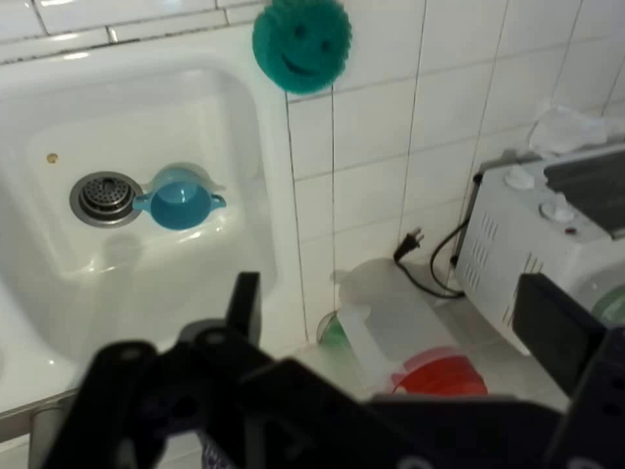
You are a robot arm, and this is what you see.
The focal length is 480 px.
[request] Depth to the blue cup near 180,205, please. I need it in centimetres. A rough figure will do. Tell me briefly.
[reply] Looking through the camera, the blue cup near 180,205 is about 77 centimetres away.
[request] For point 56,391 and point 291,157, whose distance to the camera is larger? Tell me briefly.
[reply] Checking point 56,391 against point 291,157, the farther from the camera turns out to be point 56,391.
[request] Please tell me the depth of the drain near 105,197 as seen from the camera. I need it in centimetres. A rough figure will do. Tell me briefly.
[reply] The distance from the camera to the drain near 105,197 is 77 centimetres.
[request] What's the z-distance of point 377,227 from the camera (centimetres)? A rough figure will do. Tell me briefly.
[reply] In camera coordinates, point 377,227 has a depth of 75 centimetres.
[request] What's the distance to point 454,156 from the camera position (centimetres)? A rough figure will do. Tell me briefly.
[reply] The range from the camera to point 454,156 is 70 centimetres.
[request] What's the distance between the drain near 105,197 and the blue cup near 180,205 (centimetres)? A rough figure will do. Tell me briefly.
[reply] As the crow flies, the drain near 105,197 to the blue cup near 180,205 is 12 centimetres.
